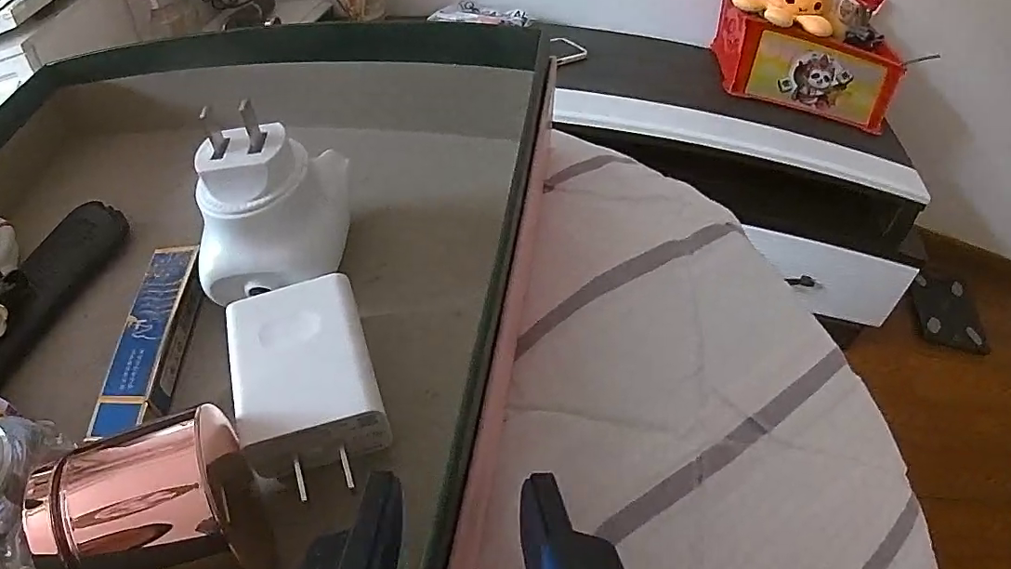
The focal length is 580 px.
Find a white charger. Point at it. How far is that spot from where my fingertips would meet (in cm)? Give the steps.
Where the fingertips would meet: at (461, 506), depth ≈ 12.9 cm
White charger: at (307, 363), depth ≈ 14.9 cm
Ahead = object depth − fingertip depth = 14.9 − 12.9 = 2.0 cm
Right of the fingertips ≈ -4.1 cm
Down from the fingertips ≈ -3.2 cm
Straight-line distance = √(ahead² + right² + down²) = √(2.0² + (-4.1)² + (-3.2)²) = 5.6 cm
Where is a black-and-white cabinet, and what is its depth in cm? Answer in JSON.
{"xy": [794, 130], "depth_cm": 79.0}
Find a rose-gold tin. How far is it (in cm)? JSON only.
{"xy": [144, 530], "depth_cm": 10.5}
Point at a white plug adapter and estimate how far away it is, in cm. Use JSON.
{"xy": [269, 223], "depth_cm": 16.2}
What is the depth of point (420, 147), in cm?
23.9
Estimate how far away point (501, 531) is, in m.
0.146
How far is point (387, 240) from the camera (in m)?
0.206
